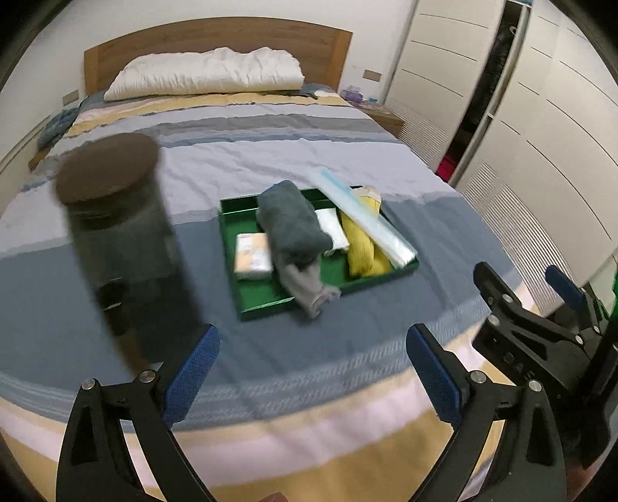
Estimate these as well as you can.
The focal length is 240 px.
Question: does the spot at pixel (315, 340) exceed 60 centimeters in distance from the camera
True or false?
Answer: false

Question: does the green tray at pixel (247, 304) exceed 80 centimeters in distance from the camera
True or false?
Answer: false

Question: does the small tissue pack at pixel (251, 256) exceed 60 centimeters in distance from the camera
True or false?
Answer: false

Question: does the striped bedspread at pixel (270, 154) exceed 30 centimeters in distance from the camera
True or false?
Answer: true

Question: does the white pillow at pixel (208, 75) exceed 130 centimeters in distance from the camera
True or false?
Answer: false

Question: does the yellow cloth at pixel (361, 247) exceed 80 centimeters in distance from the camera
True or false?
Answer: false

